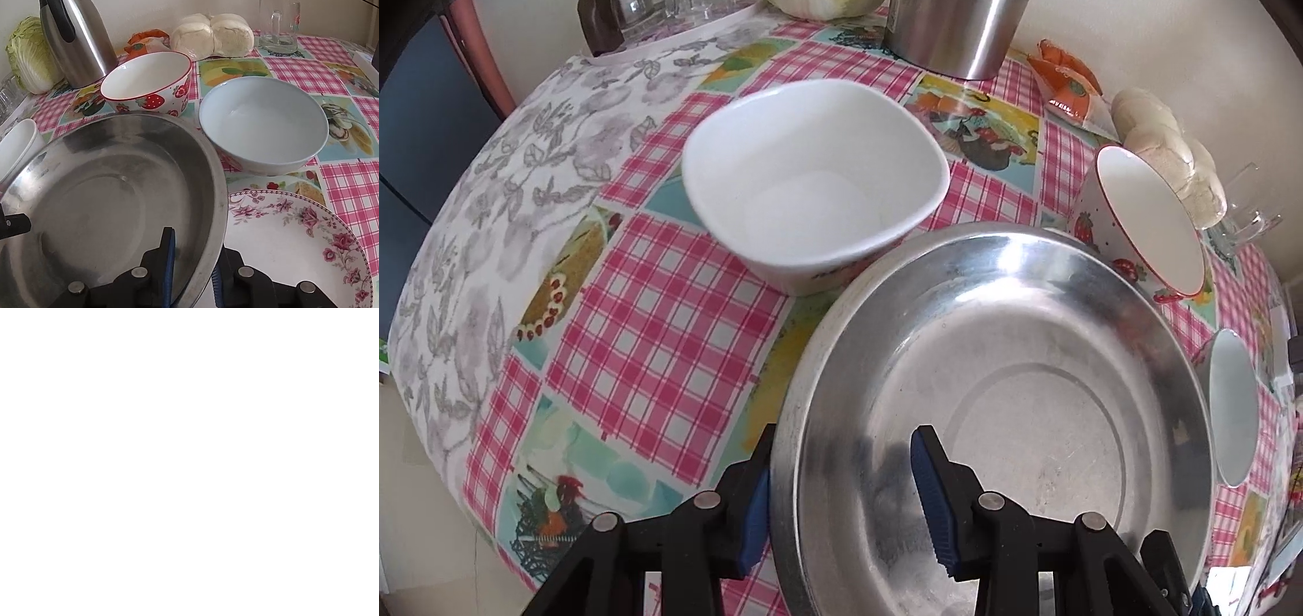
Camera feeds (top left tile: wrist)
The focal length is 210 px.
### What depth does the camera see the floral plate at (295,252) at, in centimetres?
Around 13.2 centimetres.

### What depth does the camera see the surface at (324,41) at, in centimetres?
Around 38.2 centimetres.

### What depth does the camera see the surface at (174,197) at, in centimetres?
Around 15.3 centimetres.

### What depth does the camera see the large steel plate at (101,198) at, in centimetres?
Around 17.0 centimetres.

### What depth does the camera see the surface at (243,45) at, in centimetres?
Around 32.1 centimetres.

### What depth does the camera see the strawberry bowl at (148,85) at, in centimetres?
Around 26.9 centimetres.

